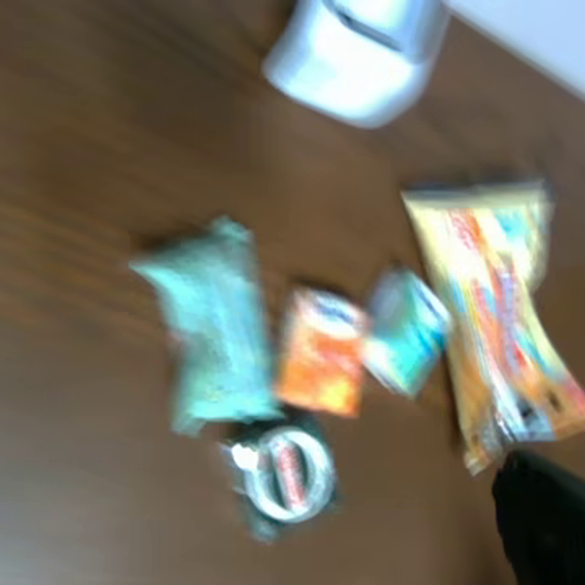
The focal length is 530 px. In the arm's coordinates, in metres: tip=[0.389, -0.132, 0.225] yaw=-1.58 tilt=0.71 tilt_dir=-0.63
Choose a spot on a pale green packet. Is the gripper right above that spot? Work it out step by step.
Pale green packet: at (202, 273)
Spot straight below the gripper: (51, 385)
Gap right in the image ~ 0.077 m
Gap up in the image ~ 0.067 m
Image right, in the arm's axes = (cos(yaw), sin(yaw)) = (cos(-1.58), sin(-1.58)) = (-0.009, -1.000)
Image up, in the arm's axes = (-sin(yaw), cos(yaw)) = (1.000, -0.009)
Move = gap right * image right + gap up * image up = 0.077 * (-0.009, -1.000) + 0.067 * (1.000, -0.009) = (0.066, -0.078) m
New position = tip + move = (0.389, -0.132) + (0.066, -0.078) = (0.455, -0.210) m
Distance to move = sqrt(0.066**2 + (-0.078)**2) = 0.102 m
Lined up (within 0.02 m)? 0.102 >= 0.02, so no
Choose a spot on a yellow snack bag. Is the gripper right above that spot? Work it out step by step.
Yellow snack bag: at (522, 403)
Spot straight below the gripper: (51, 385)
Gap right in the image ~ 0.328 m
Gap up in the image ~ -0.017 m
Image right, in the arm's axes = (cos(yaw), sin(yaw)) = (cos(-1.58), sin(-1.58)) = (-0.009, -1.000)
Image up, in the arm's axes = (-sin(yaw), cos(yaw)) = (1.000, -0.009)
Move = gap right * image right + gap up * image up = 0.328 * (-0.009, -1.000) + (-0.017) * (1.000, -0.009) = (-0.020, -0.328) m
New position = tip + move = (0.389, -0.132) + (-0.020, -0.328) = (0.369, -0.460) m
Distance to move = sqrt((-0.020)**2 + (-0.328)**2) = 0.329 m
Lined up (within 0.02 m)? 0.329 >= 0.02, so no
